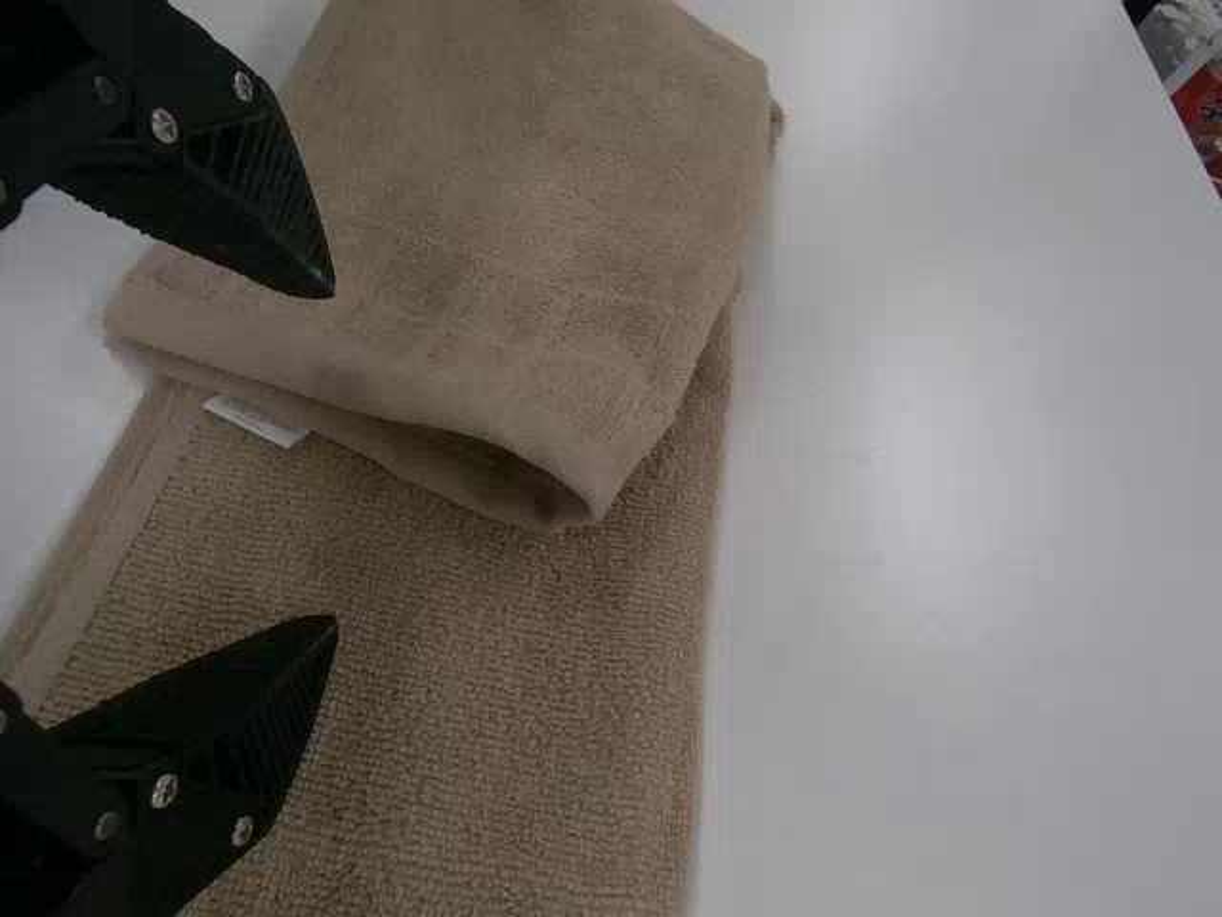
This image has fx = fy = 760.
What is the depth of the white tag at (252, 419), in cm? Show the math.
Actual span: about 2.9 cm
Endpoints: (209, 401), (300, 440)
Span in pixels = sqrt((300 - 209)^2 + (440 - 401)^2) = 99 px
Depth = focal length * actual span / span in pixels = 760 * 2.9 / 99 = 22.3 cm
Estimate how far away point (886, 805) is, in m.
0.22
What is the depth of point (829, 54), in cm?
40.6
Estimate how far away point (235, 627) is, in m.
0.19
